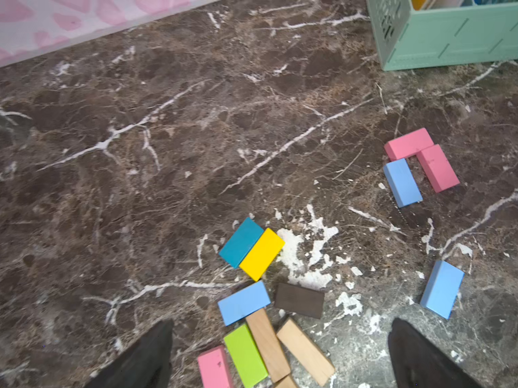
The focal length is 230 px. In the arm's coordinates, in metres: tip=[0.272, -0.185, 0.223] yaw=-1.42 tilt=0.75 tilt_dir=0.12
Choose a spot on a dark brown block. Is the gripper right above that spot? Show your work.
Dark brown block: pixel (300, 300)
Spot straight below the gripper: (276, 292)
Error right in the image ≈ 0.030 m
Error up in the image ≈ -0.009 m
Image right, in the arm's axes = (cos(yaw), sin(yaw)) = (cos(-1.42), sin(-1.42)) = (0.150, -0.989)
Image up, in the arm's axes = (-sin(yaw), cos(yaw)) = (0.989, 0.150)
Move = error right * image right + error up * image up = 0.030 * (0.150, -0.989) + (-0.009) * (0.989, 0.150) = (-0.004, -0.031) m
Goal = tip + move = (0.272, -0.185) + (-0.004, -0.031) = (0.268, -0.216) m
Length of the move = sqrt((-0.004)^2 + (-0.031)^2) = 0.031 m
Lined up (within 0.02 m)? 0.031 >= 0.02, so no
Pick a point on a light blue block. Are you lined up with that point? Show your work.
Light blue block: pixel (243, 302)
Spot straight below the gripper: (276, 292)
Error right in the image ≈ -0.040 m
Error up in the image ≈ -0.011 m
Image right, in the arm's axes = (cos(yaw), sin(yaw)) = (cos(-1.42), sin(-1.42)) = (0.150, -0.989)
Image up, in the arm's axes = (-sin(yaw), cos(yaw)) = (0.989, 0.150)
Move = error right * image right + error up * image up = -0.040 * (0.150, -0.989) + (-0.011) * (0.989, 0.150) = (-0.017, 0.038) m
Goal = tip + move = (0.272, -0.185) + (-0.017, 0.038) = (0.255, -0.147) m
Length of the move = sqrt((-0.017)^2 + 0.038^2) = 0.042 m
Lined up (within 0.02 m)? 0.042 >= 0.02, so no
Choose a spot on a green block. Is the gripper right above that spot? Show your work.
Green block: pixel (244, 355)
Spot straight below the gripper: (276, 292)
Error right in the image ≈ -0.036 m
Error up in the image ≈ -0.066 m
Image right, in the arm's axes = (cos(yaw), sin(yaw)) = (cos(-1.42), sin(-1.42)) = (0.150, -0.989)
Image up, in the arm's axes = (-sin(yaw), cos(yaw)) = (0.989, 0.150)
Move = error right * image right + error up * image up = -0.036 * (0.150, -0.989) + (-0.066) * (0.989, 0.150) = (-0.071, 0.026) m
Goal = tip + move = (0.272, -0.185) + (-0.071, 0.026) = (0.201, -0.159) m
Length of the move = sqrt((-0.071)^2 + 0.026^2) = 0.076 m
Lined up (within 0.02 m)? 0.076 >= 0.02, so no
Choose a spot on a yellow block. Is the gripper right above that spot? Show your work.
Yellow block: pixel (262, 254)
Spot straight below the gripper: (276, 292)
Error right in the image ≈ -0.018 m
Error up in the image ≈ 0.044 m
Image right, in the arm's axes = (cos(yaw), sin(yaw)) = (cos(-1.42), sin(-1.42)) = (0.150, -0.989)
Image up, in the arm's axes = (-sin(yaw), cos(yaw)) = (0.989, 0.150)
Move = error right * image right + error up * image up = -0.018 * (0.150, -0.989) + 0.044 * (0.989, 0.150) = (0.041, 0.024) m
Goal = tip + move = (0.272, -0.185) + (0.041, 0.024) = (0.313, -0.161) m
Length of the move = sqrt(0.041^2 + 0.024^2) = 0.048 m
Lined up (within 0.02 m)? 0.048 >= 0.02, so no
